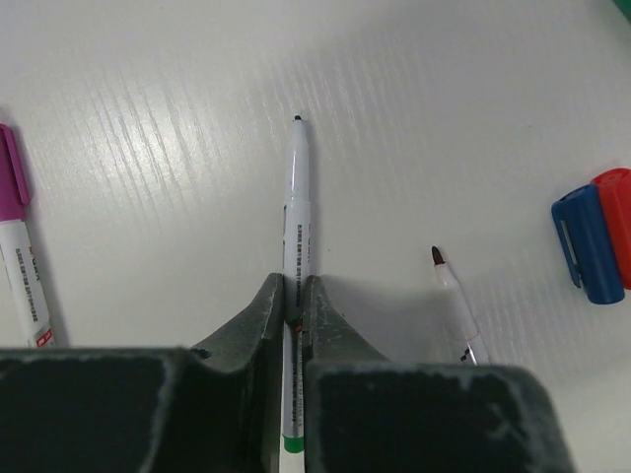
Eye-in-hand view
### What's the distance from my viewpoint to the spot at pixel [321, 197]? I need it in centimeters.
14.6 centimeters

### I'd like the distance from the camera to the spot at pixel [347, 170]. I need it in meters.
0.143 meters

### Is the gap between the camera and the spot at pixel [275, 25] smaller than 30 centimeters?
Yes

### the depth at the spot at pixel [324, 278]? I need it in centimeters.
15.0 centimeters

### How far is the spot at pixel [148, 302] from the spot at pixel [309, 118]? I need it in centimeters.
9.8 centimeters

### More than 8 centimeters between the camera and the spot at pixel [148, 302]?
Yes

